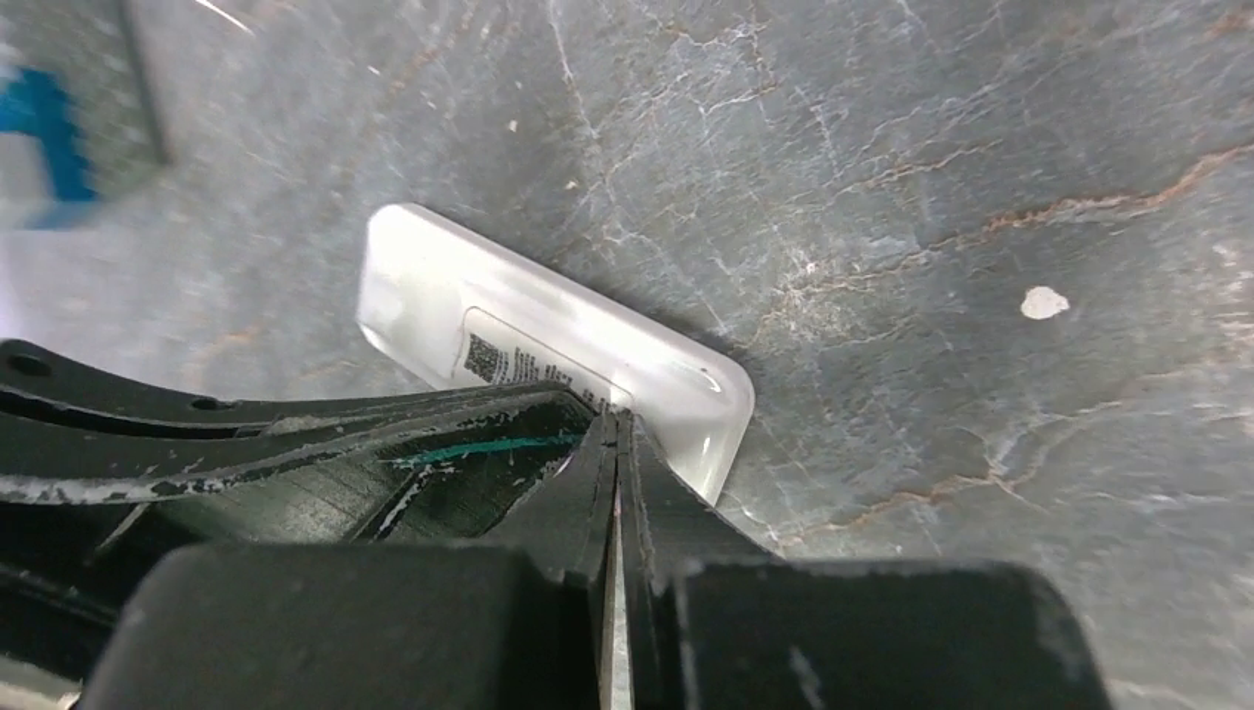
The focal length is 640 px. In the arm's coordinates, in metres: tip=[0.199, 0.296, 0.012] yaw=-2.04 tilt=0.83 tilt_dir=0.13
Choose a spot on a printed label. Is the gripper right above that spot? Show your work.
Printed label: at (503, 358)
Going straight down, the gripper lands at: (649, 412)
Offset right in the image ~ -0.037 m
Offset up in the image ~ 0.013 m
Image right, in the arm's axes = (cos(yaw), sin(yaw)) = (cos(-2.04), sin(-2.04)) = (-0.452, -0.892)
Image up, in the arm's axes = (-sin(yaw), cos(yaw)) = (0.892, -0.452)
Move = offset right * image right + offset up * image up = -0.037 * (-0.452, -0.892) + 0.013 * (0.892, -0.452) = (0.028, 0.027) m
Goal = tip + move = (0.199, 0.296) + (0.028, 0.027) = (0.227, 0.323) m
Distance to move = sqrt(0.028**2 + 0.027**2) = 0.039 m
Lined up (within 0.02 m)? 0.039 >= 0.02, so no
